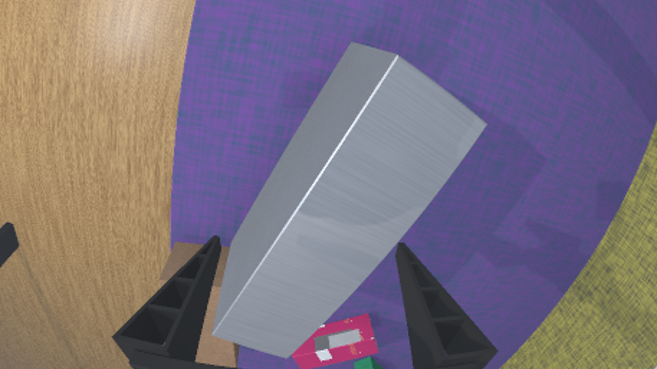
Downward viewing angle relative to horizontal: 62°
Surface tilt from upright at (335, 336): 0°
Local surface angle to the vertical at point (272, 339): 90°
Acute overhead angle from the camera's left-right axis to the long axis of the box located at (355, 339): 16°
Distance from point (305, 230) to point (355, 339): 24.1 cm
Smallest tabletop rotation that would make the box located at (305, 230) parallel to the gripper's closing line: 61°
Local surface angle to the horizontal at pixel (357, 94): 90°
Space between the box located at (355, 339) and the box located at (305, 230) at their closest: 11.1 cm
